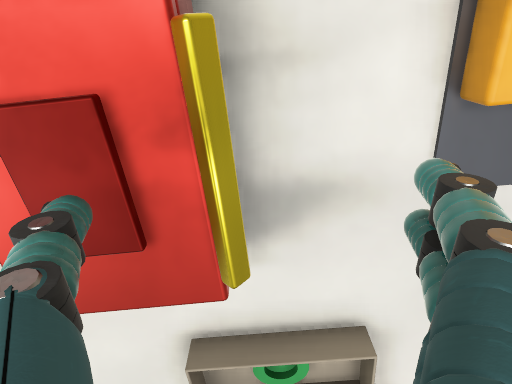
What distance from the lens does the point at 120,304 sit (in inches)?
8.19

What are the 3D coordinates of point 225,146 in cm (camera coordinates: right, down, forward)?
(-1.5, -2.2, 14.7)

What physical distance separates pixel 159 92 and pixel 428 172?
0.402ft

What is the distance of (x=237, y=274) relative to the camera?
17.8cm

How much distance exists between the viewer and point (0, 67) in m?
0.140

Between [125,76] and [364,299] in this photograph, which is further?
[364,299]

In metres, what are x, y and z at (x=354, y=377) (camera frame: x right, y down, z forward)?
(0.111, 0.210, 0.343)

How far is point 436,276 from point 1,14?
19.8 cm

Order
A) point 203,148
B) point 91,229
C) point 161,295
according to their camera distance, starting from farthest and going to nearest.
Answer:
point 161,295 > point 91,229 > point 203,148

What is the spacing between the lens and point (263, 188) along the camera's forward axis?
0.785ft

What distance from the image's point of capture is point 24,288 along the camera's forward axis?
72 millimetres

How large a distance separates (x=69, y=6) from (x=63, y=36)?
1.3 centimetres

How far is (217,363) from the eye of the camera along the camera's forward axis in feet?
0.947

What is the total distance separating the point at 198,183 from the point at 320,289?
0.179 metres

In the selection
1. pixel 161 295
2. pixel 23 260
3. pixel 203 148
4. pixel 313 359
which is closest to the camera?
pixel 23 260

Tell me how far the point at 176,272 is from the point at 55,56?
134mm

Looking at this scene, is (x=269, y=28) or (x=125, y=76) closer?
(x=125, y=76)

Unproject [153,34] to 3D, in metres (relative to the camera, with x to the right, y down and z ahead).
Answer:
(-0.046, -0.070, 0.135)

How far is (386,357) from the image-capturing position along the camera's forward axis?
0.333m

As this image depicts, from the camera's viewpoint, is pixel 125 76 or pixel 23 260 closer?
pixel 23 260

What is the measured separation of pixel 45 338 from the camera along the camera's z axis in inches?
2.41

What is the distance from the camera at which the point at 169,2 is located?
0.431 ft

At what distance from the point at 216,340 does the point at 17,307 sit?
0.275m
